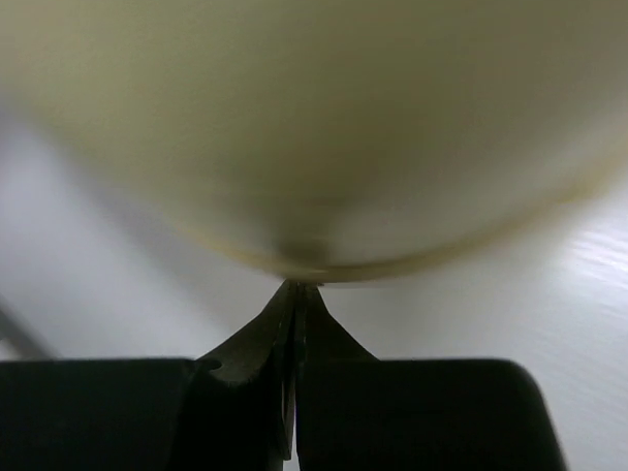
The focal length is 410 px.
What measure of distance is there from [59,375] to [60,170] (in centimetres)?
42.0

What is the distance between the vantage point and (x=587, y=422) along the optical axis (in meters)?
0.186

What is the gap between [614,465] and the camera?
17.8 centimetres

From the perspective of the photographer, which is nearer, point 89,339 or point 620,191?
point 620,191

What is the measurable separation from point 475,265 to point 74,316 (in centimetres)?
30.0

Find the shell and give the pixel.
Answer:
(312, 120)

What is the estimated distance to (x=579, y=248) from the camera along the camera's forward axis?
207mm

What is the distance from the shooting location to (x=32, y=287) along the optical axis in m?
0.356

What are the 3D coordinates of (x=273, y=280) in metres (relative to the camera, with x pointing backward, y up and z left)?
(-0.266, -0.028, 0.026)

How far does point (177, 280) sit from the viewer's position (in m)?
0.297

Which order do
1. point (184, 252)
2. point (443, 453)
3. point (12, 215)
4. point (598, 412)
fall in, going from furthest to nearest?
point (12, 215), point (184, 252), point (598, 412), point (443, 453)

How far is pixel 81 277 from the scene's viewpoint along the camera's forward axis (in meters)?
0.336

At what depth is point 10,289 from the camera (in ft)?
1.206

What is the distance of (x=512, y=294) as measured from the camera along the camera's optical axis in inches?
8.34

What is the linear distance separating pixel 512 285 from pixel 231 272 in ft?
0.565

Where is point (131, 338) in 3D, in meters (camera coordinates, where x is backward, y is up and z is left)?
(-0.298, -0.074, 0.132)

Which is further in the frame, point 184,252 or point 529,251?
point 184,252

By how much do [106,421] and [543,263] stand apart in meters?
0.223
